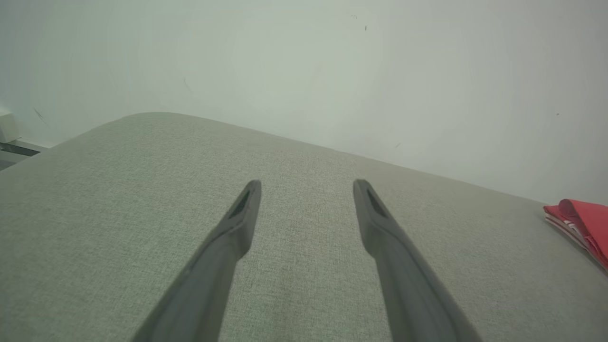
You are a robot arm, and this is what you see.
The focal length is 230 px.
Could you estimate how far the spot at (192, 165) is from the camera? Answer: The depth of the spot at (192, 165) is 11.6 in.
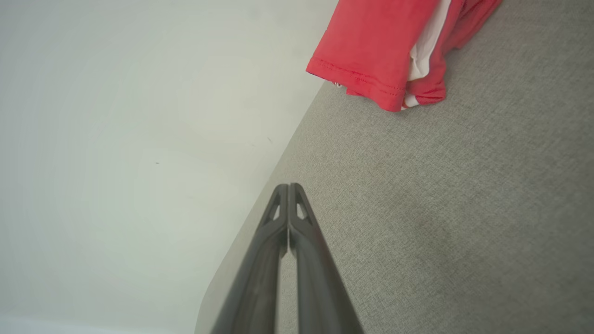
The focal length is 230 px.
Could you estimate how far the spot at (551, 259) is from the camera? Answer: The depth of the spot at (551, 259) is 4.0 in.
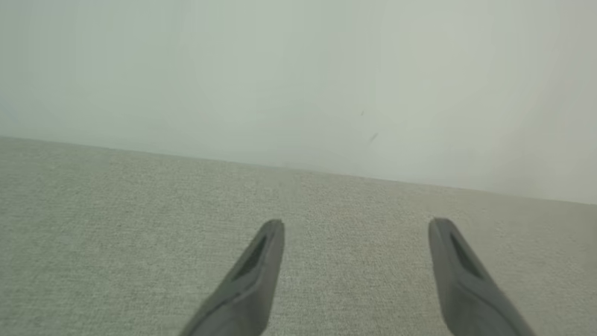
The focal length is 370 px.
Could you estimate how far the spot at (387, 51) is from the camera? Answer: The depth of the spot at (387, 51) is 18.9 in.
